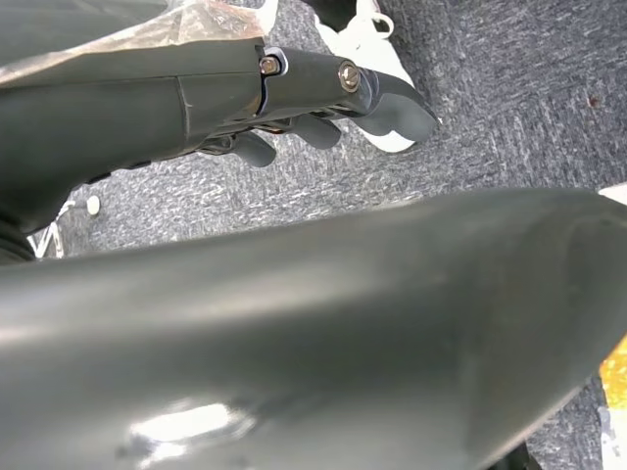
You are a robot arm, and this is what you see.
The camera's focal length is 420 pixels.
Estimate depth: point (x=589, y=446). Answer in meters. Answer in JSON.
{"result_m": 0.469}
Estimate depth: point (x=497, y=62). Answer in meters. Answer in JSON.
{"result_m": 0.533}
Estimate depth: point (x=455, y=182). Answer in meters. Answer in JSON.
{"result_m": 0.558}
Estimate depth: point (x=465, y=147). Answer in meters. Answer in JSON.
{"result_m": 0.550}
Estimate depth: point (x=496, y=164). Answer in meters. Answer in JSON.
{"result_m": 0.531}
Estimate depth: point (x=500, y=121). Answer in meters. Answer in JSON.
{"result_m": 0.529}
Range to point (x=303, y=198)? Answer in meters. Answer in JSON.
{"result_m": 0.678}
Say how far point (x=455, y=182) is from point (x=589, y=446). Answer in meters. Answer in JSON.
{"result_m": 0.339}
